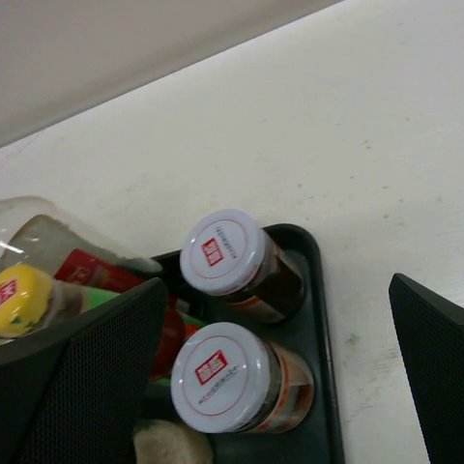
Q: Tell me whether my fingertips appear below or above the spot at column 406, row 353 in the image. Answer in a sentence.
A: In the image, the fingertips are above the spot at column 406, row 353.
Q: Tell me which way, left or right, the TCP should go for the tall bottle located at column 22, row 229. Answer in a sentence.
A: The tall bottle located at column 22, row 229 lies to the gripper's left.
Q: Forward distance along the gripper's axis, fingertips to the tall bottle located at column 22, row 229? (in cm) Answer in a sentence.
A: The fingertips would draw level with the tall bottle located at column 22, row 229 after a forward move of 6.1 centimetres.
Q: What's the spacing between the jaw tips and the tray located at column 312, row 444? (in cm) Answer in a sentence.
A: The separation between the fingertips and the tray located at column 312, row 444 measures 17.8 centimetres.
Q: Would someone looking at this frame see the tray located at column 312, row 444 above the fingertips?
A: No.
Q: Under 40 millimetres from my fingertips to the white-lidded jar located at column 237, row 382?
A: No
